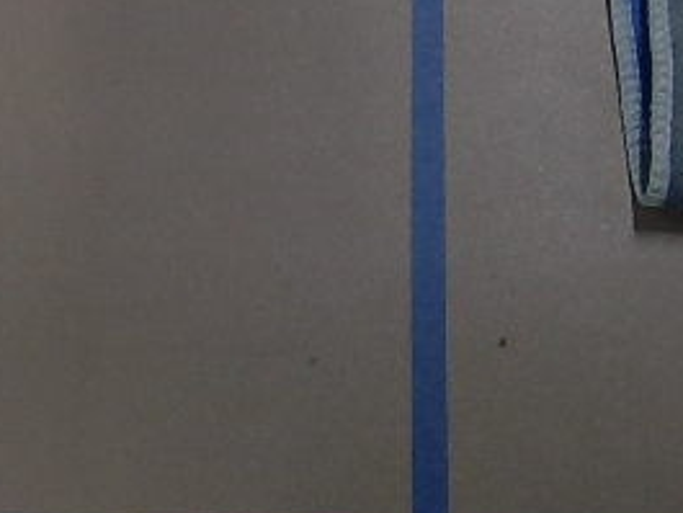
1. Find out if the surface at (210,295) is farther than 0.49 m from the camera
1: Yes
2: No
2
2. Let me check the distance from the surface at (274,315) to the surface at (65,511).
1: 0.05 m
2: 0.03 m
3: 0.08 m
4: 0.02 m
3
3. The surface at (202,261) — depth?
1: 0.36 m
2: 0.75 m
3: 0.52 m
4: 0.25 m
1
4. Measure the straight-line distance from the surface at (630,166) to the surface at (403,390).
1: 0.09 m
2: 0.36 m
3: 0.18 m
1
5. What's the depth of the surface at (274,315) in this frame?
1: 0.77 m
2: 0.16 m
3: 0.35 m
3
